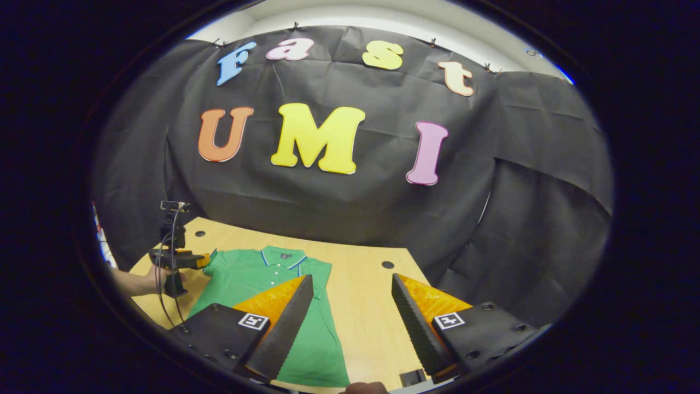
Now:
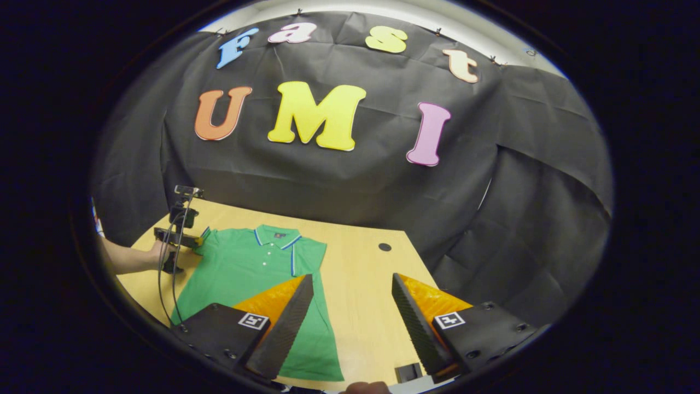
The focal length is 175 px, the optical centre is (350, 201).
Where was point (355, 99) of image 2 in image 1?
[355, 122]
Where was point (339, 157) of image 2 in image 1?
[341, 180]
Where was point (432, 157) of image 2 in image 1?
[431, 177]
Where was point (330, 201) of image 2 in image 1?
[334, 222]
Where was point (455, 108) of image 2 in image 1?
[452, 124]
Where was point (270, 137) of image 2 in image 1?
[273, 160]
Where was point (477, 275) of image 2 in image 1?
[480, 286]
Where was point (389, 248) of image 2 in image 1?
[392, 266]
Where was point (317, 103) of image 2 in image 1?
[318, 126]
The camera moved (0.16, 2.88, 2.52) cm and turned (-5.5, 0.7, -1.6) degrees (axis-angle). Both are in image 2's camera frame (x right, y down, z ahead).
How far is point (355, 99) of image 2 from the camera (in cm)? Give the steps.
Match in image 1: (355, 122)
Lens distortion: too large to triangulate
Estimated depth ≈ 57.6 cm
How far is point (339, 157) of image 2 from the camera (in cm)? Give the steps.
Match in image 1: (341, 180)
Lens distortion: too large to triangulate
Estimated depth ≈ 66.3 cm
